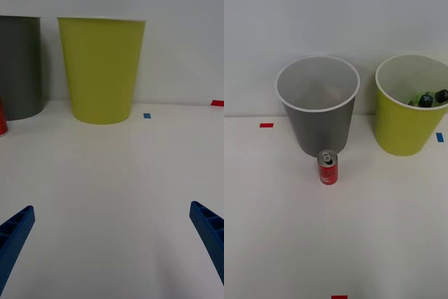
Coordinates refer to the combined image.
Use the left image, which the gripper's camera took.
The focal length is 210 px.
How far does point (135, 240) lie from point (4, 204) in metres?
0.184

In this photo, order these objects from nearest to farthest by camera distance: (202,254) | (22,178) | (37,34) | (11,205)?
(202,254)
(11,205)
(22,178)
(37,34)

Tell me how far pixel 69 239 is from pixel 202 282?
149mm

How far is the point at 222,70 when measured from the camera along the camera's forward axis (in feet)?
2.024

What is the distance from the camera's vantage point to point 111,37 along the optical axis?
1.333ft

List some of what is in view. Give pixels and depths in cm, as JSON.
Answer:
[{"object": "light green bin", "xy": [101, 67], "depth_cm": 44.3}, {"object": "gray bin", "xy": [11, 63], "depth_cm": 46.3}]

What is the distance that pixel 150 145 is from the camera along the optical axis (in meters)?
0.447

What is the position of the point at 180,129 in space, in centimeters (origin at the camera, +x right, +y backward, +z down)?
(16.7, -51.5, -4.8)

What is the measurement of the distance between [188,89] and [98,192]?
1.607 feet

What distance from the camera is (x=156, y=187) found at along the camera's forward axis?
333 mm

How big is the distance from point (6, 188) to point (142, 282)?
0.231 m

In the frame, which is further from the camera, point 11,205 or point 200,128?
point 200,128

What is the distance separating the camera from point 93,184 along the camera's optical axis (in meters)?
0.333

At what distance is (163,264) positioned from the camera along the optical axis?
0.227m

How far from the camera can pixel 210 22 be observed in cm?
54.7

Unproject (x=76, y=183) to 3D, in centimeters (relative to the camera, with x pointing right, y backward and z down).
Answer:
(-5.6, -33.4, 5.4)

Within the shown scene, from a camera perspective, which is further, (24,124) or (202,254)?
(24,124)

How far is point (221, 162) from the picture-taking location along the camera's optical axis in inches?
15.73
